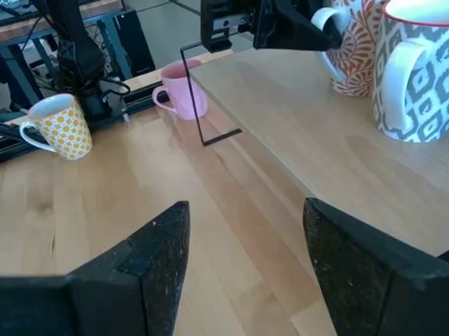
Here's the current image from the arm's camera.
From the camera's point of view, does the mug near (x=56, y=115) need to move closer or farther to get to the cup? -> closer
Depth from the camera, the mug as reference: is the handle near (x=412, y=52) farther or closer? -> closer
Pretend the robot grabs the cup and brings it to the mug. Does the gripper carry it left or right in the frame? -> left
